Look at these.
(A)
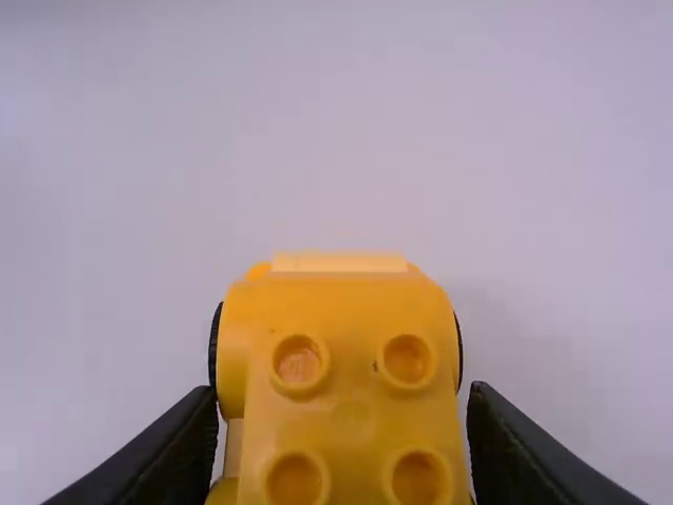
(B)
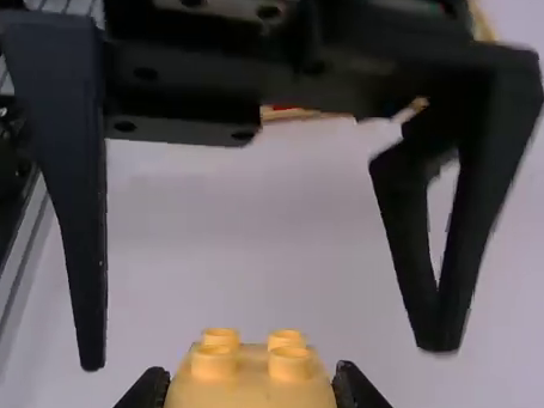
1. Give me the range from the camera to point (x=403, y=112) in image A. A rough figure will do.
172 millimeters.
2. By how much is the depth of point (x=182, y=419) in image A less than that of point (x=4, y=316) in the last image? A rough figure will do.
304 millimeters.
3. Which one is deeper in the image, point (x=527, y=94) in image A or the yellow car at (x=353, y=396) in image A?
Point (x=527, y=94) in image A.
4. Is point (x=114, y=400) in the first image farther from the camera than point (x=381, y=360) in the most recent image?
No.
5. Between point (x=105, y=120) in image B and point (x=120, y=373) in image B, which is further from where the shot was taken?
Point (x=120, y=373) in image B.
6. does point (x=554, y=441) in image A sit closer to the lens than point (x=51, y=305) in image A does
Yes.
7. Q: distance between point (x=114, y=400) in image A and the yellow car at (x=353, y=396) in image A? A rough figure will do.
97 millimeters.
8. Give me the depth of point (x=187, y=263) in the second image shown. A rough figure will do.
403 millimeters.
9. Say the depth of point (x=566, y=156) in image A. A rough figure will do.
157 millimeters.
